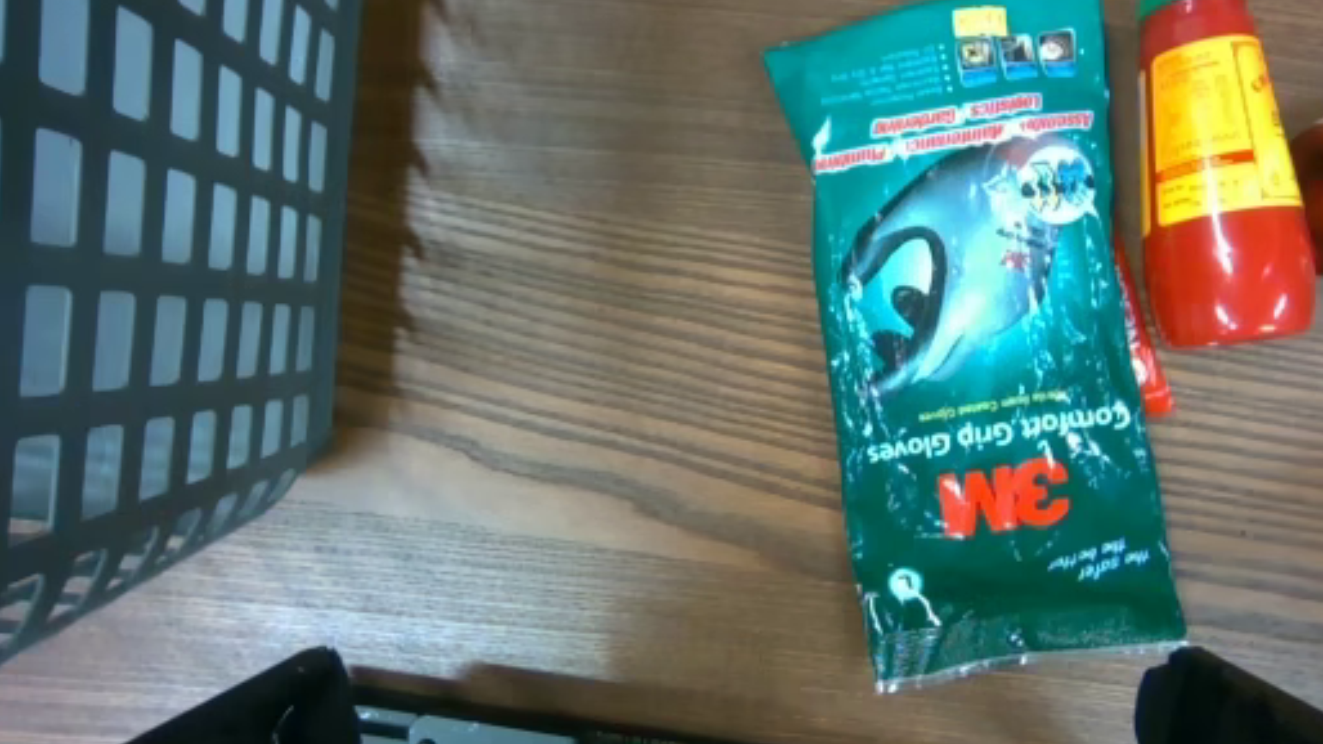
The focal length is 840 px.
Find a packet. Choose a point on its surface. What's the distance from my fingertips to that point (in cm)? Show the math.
Where the fingertips would meet: pixel (754, 693), depth: about 9.5 cm
Packet: pixel (945, 99), depth: about 33.9 cm
Forward = object depth - fingertip depth = 33.9 - 9.5 = 24.4 cm
Right of the fingertips: about 7.6 cm
Down from the fingertips: about -15.5 cm
Straight-line distance = sqrt(forward^2 + right^2 + down^2) = sqrt(24.4^2 + 7.6^2 + (-15.5)^2) = 29.9 cm
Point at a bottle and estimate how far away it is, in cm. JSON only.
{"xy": [1226, 227], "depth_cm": 32.1}
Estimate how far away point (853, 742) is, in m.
0.392
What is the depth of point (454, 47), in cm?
37.6
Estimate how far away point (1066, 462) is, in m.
0.363
